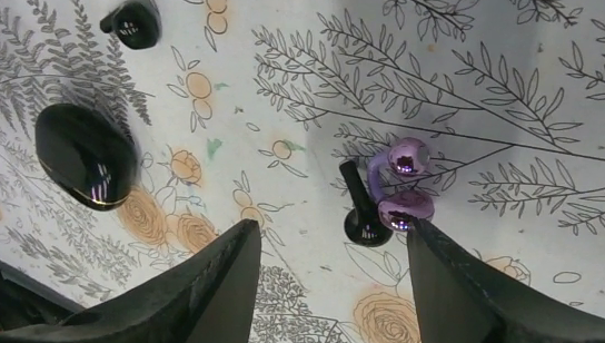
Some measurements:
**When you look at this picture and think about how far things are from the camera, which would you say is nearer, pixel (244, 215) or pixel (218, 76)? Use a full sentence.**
The nearer to the camera, of pixel (244, 215) and pixel (218, 76), is pixel (218, 76).

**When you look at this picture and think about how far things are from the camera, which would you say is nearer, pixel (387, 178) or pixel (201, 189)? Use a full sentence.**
The nearer to the camera, of pixel (387, 178) and pixel (201, 189), is pixel (387, 178).

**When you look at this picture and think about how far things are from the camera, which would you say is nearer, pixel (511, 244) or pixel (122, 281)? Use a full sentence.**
The nearer to the camera, of pixel (511, 244) and pixel (122, 281), is pixel (511, 244).

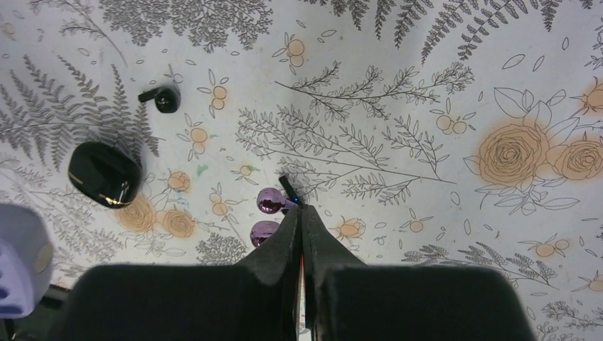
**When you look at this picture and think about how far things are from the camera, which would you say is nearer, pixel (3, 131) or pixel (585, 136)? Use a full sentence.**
The nearer to the camera, of pixel (3, 131) and pixel (585, 136), is pixel (585, 136).

